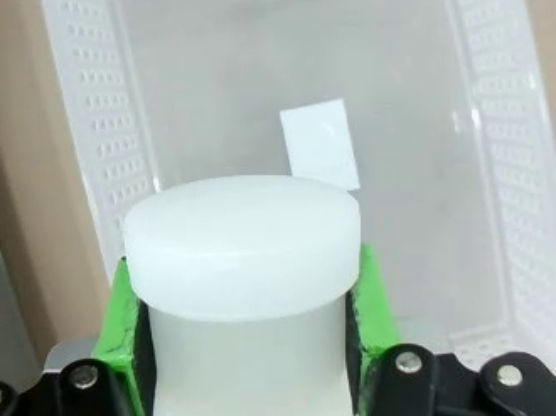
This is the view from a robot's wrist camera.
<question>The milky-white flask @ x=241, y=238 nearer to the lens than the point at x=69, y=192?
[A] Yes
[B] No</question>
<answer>[A] Yes</answer>
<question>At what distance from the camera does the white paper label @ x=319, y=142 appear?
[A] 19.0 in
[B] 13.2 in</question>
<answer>[B] 13.2 in</answer>
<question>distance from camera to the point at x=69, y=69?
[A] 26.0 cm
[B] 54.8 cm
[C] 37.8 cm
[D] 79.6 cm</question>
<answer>[A] 26.0 cm</answer>
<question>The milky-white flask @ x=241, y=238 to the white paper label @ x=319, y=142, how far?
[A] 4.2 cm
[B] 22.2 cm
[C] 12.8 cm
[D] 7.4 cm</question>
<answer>[B] 22.2 cm</answer>
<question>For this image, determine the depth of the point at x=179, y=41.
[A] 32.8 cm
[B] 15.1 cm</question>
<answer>[A] 32.8 cm</answer>
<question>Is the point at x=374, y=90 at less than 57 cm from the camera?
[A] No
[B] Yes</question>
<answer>[B] Yes</answer>
